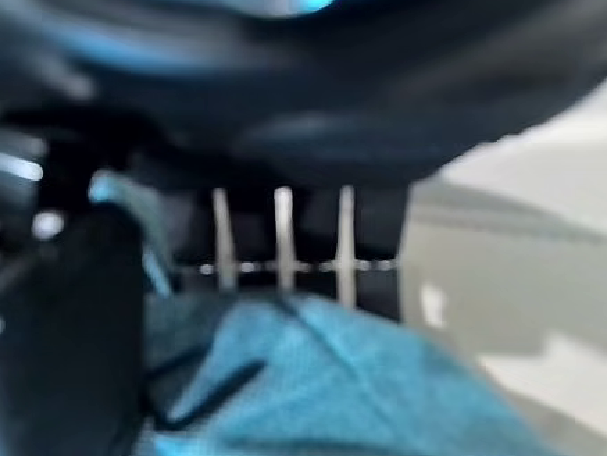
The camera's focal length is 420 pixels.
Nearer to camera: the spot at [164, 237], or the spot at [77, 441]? the spot at [77, 441]
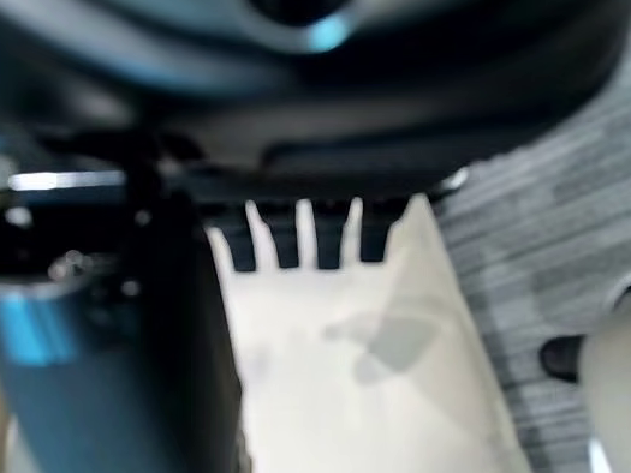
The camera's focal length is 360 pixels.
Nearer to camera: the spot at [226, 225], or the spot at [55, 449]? the spot at [55, 449]
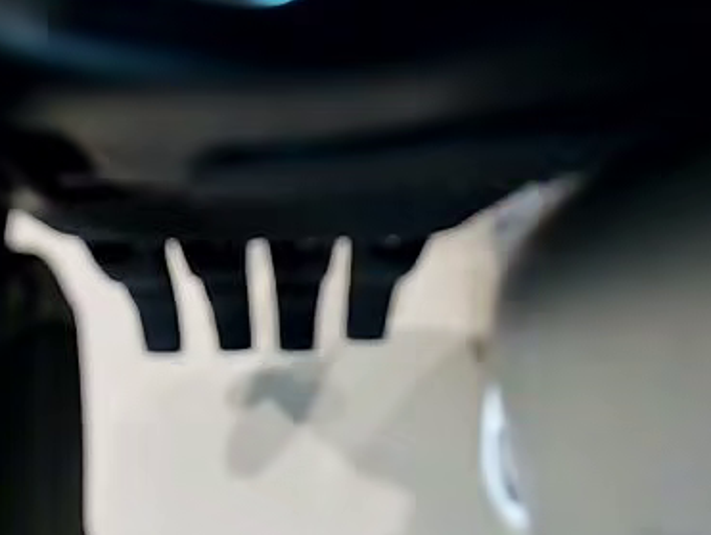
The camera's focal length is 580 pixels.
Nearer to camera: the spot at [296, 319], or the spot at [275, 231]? the spot at [275, 231]
